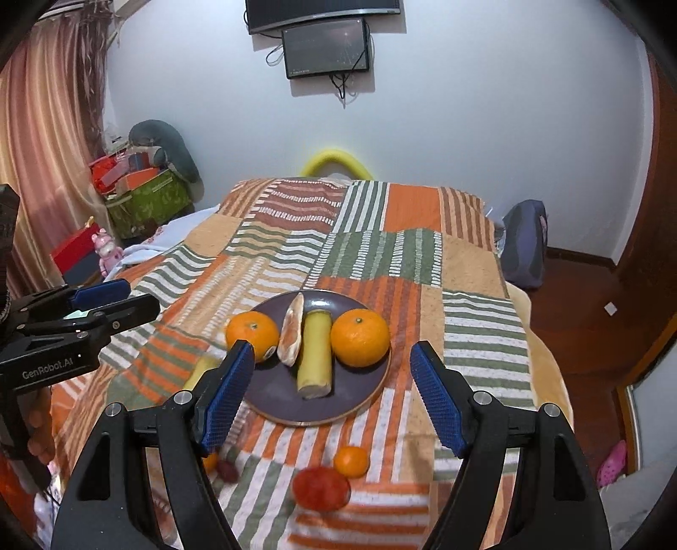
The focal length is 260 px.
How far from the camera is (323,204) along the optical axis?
22.64 inches

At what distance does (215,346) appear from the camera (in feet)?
1.047

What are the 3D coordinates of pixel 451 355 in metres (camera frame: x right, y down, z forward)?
(0.147, 0.091, 0.286)

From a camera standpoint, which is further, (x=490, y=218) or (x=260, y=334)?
(x=490, y=218)

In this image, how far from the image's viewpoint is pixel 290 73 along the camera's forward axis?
931 millimetres

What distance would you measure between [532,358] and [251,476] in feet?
1.207

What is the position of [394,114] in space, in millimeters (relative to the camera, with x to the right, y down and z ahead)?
(306, -795, 1043)

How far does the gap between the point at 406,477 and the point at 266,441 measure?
144mm

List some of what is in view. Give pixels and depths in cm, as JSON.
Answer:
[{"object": "filled plate", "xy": [275, 394], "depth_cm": 26.6}, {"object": "soft bed", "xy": [381, 254], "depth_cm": 44.5}]

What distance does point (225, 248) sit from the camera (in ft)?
1.642

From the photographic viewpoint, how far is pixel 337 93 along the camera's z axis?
1031 mm

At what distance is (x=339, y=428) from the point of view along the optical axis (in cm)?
23.9

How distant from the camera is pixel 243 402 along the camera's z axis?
26.3 cm

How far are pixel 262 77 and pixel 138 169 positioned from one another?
88.6 cm

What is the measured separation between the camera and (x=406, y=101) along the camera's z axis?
38.87 inches

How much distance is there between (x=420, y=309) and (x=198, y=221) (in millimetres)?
829

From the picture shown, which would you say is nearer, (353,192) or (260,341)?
(260,341)

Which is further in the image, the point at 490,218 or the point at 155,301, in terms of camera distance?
the point at 490,218
